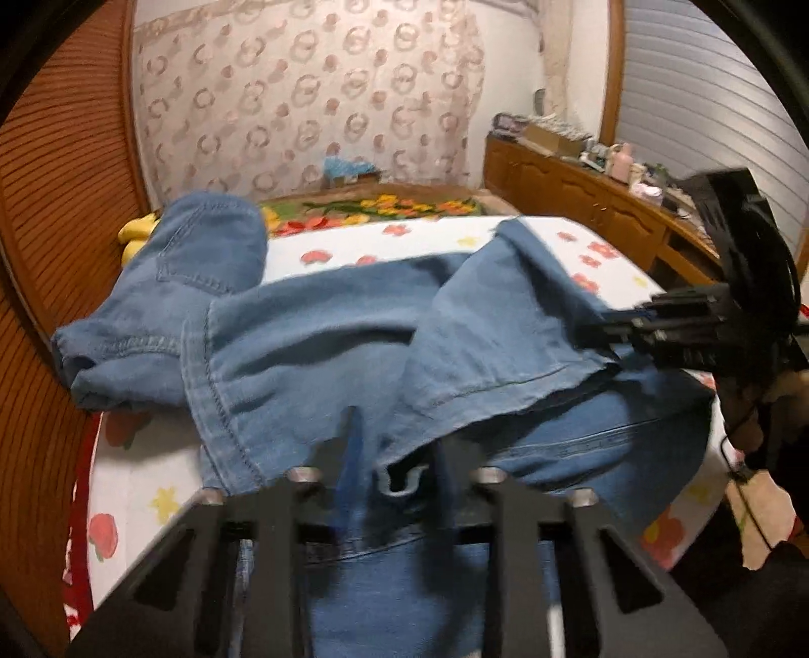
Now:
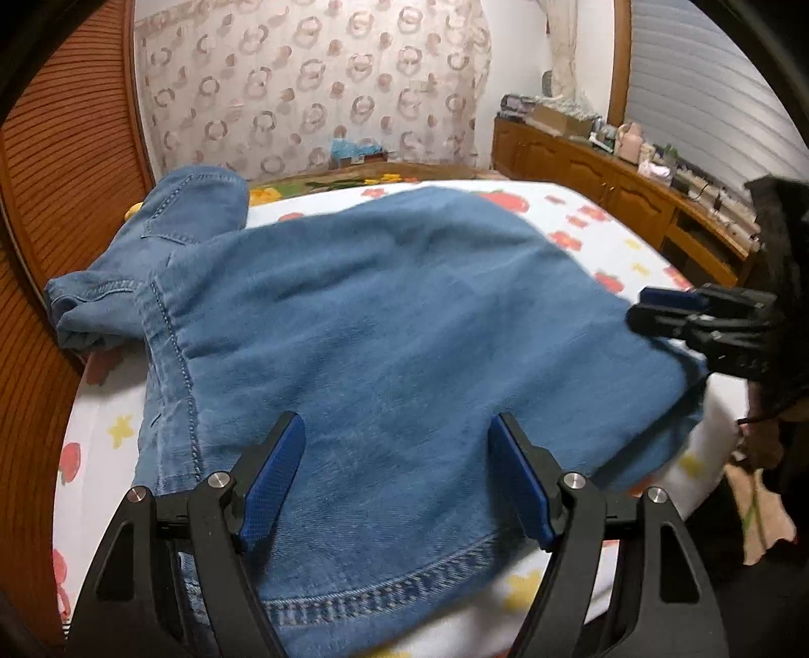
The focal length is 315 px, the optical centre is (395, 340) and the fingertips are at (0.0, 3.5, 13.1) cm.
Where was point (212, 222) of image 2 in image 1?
[234, 261]
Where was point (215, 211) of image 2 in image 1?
[237, 248]
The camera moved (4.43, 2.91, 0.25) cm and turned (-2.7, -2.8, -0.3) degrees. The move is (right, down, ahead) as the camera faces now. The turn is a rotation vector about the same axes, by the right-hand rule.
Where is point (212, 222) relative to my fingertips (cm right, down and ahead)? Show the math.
Same point in image 1: (234, 261)
Lens distortion: too large to triangulate
Depth by eye ≈ 23.6 cm
Right of the camera ≈ -16.6 cm
Down from the camera ≈ -10.6 cm
From the fingertips = (right, down, depth) − fingertips = (-16.6, -10.6, 23.6) − (0.0, 3.5, 13.1) = (-16.6, -14.1, 10.5) cm
Would closing now pinch that exact spot? no
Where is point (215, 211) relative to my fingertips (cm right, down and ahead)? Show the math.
Same point in image 1: (237, 248)
Lens distortion: too large to triangulate
Depth by eye ≈ 24.7 cm
Right of the camera ≈ -17.2 cm
Down from the camera ≈ -12.3 cm
From the fingertips = (right, down, depth) − fingertips = (-17.2, -12.3, 24.7) − (0.0, 3.5, 13.1) = (-17.2, -15.8, 11.6) cm
Would closing now pinch that exact spot? no
